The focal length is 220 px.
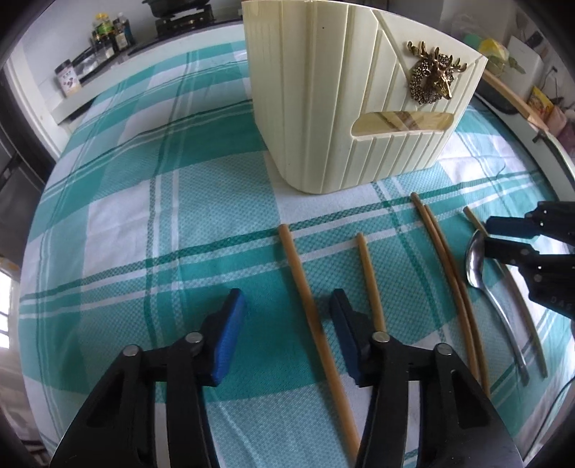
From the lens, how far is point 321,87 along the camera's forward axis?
3.25 inches

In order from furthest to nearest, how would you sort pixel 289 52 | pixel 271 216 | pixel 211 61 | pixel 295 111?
pixel 211 61
pixel 271 216
pixel 295 111
pixel 289 52

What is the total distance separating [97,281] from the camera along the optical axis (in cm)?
12.6

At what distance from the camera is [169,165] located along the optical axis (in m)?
0.174

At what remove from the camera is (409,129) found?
4.67 inches

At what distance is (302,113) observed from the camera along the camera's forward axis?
0.333ft

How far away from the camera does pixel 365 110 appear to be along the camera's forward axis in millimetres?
96

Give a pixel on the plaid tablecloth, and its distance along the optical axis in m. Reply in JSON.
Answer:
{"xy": [143, 215], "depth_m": 0.151}

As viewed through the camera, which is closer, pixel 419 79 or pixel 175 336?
pixel 419 79

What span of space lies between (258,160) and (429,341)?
0.595 ft

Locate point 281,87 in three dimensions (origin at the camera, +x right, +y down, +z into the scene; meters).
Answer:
(-0.002, -0.080, 0.099)

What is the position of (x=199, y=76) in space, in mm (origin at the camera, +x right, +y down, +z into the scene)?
(-142, -265, 273)

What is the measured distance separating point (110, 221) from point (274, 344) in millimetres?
169

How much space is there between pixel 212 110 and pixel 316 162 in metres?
0.167

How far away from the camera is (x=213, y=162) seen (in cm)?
17.3

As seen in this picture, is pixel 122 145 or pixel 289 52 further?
pixel 122 145

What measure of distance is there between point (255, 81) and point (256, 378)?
0.653 feet

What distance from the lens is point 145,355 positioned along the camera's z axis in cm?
6.6
